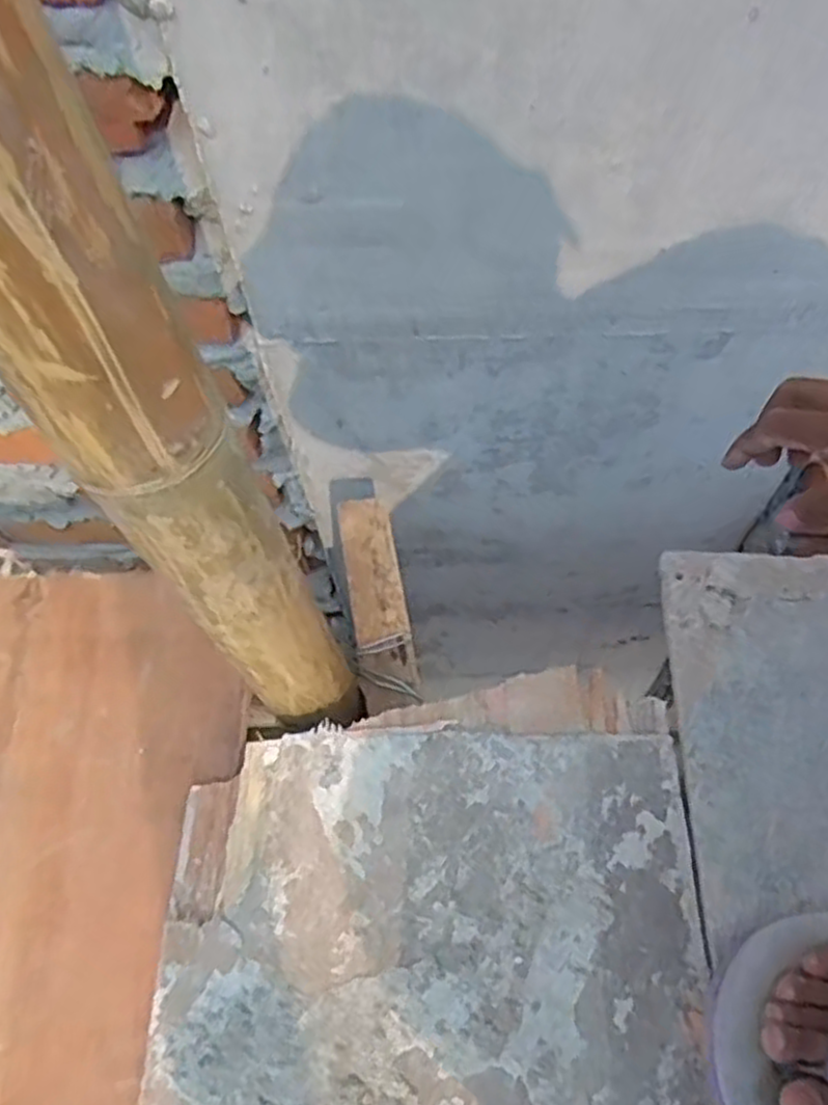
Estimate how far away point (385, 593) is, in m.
0.650
